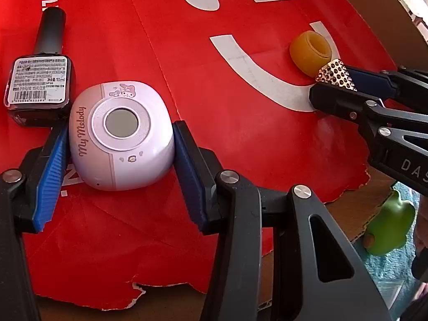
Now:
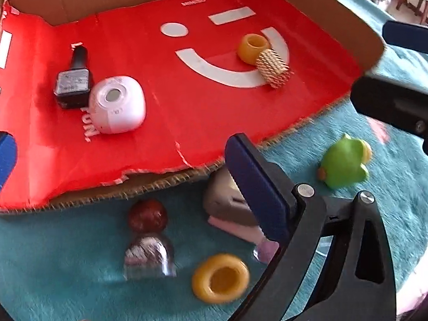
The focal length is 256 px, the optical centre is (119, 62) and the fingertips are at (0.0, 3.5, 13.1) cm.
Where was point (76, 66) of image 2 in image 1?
[47, 48]
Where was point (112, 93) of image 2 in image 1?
[120, 118]
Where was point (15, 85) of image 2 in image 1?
out of view
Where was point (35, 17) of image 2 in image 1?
out of view
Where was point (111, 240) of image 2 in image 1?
out of view
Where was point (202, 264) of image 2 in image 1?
out of view
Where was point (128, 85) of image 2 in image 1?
[148, 104]
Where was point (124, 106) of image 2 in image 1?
[143, 147]
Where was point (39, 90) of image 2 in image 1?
out of view
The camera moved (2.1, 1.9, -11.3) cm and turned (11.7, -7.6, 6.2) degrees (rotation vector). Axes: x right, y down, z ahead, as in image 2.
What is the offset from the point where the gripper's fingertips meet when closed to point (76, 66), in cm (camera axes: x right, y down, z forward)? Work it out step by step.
In image 1: (47, 48)
Lens distortion: small
Without the rotation = (47, 48) rotated by (-11.7, 7.6, -6.2) degrees = (84, 106)
Disparity in y = 106 - 66 = 40 px
Pixels from centre = 106 - 62 = 44 px
Depth = (focal length * move down - pixels from centre * move ahead) / disparity = (256 * 1.9 - 44 * (-11.3)) / 40 = (486.4 - (-497.2)) / 40 = 983.6 / 40 = 24.6 cm
Right of the camera = (x - centre x) * depth / focal length = (76 - 119) * 24.6 / 256 = -4.1 cm
Down from the camera = (y - centre y) * depth / focal length = (66 - 62) * 24.6 / 256 = 0.4 cm
Offset = (right, down, depth) - fingertips = (-4.1, 0.4, 24.6) - (0.0, 3.5, 13.1) = (-4.1, -3.1, 11.5) cm
Would the fingertips close on that exact spot? no
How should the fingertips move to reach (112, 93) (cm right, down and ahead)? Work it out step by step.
In image 1: (120, 118)
Lens distortion: small
Without the rotation = (120, 118) rotated by (-11.7, 7.6, -6.2) degrees = (165, 175)
Disparity in y = 175 - 93 = 82 px
Pixels from centre = 175 - 62 = 113 px
Depth = (focal length * move down - pixels from centre * move ahead) / disparity = (256 * 1.9 - 113 * (-11.3)) / 82 = (486.4 - (-1276.9)) / 82 = 1763.3 / 82 = 21.5 cm
Right of the camera = (x - centre x) * depth / focal length = (112 - 119) * 21.5 / 256 = -0.6 cm
Down from the camera = (y - centre y) * depth / focal length = (93 - 62) * 21.5 / 256 = 2.6 cm
Offset = (right, down, depth) - fingertips = (-0.6, 2.6, 21.5) - (0.0, 3.5, 13.1) = (-0.6, -0.9, 8.4) cm
Would the fingertips close on that exact spot? no
